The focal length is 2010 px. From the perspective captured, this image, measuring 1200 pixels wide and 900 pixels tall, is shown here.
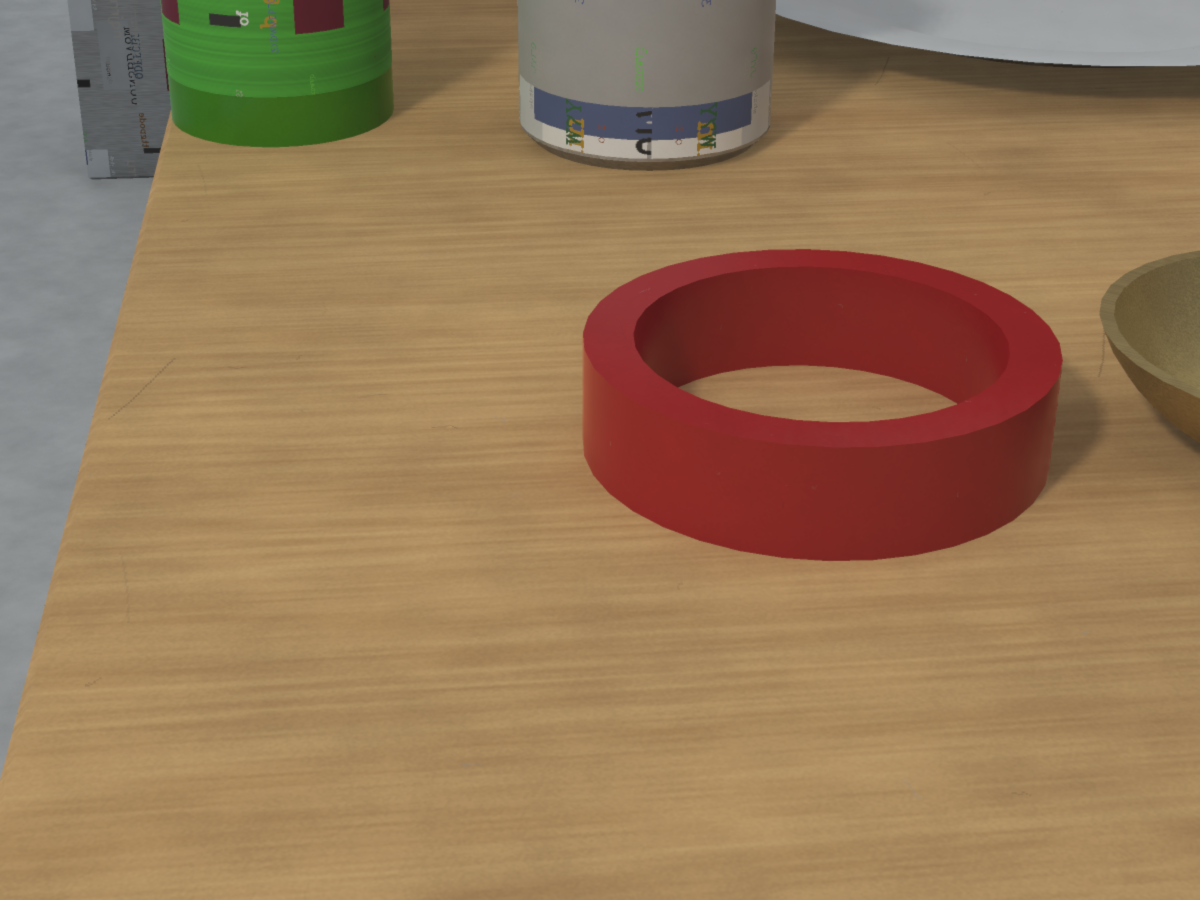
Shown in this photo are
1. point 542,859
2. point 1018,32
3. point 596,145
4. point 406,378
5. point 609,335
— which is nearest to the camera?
point 542,859

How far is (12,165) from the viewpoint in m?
2.730

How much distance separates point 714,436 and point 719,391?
70 millimetres

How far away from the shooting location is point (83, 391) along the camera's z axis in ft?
6.924

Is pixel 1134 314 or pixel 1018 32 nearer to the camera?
pixel 1134 314

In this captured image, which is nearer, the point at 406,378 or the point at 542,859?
the point at 542,859

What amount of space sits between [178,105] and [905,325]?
256 mm

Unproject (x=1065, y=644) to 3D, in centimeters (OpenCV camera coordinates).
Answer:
(8.1, 3.4, 35.2)

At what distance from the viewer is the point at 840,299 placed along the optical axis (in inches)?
17.50

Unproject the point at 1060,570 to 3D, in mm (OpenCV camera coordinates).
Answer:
(86, 22, 374)

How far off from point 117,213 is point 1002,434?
2321 millimetres

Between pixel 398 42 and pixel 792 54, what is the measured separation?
13.3 centimetres

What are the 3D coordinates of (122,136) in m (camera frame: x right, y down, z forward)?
(-0.631, -0.414, 2.656)

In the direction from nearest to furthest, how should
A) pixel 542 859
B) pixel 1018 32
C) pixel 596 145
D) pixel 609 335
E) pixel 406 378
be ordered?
1. pixel 542 859
2. pixel 609 335
3. pixel 406 378
4. pixel 596 145
5. pixel 1018 32

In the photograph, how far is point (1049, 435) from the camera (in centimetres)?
39.6

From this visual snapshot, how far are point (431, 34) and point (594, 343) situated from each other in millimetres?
313

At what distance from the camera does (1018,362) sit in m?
0.398

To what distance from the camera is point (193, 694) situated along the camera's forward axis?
0.337m

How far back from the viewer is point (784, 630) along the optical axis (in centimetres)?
35.5

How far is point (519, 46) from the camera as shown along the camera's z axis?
0.578 meters

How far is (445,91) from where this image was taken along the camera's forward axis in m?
0.631

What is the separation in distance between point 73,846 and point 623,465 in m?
0.135

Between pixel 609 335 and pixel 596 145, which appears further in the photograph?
pixel 596 145
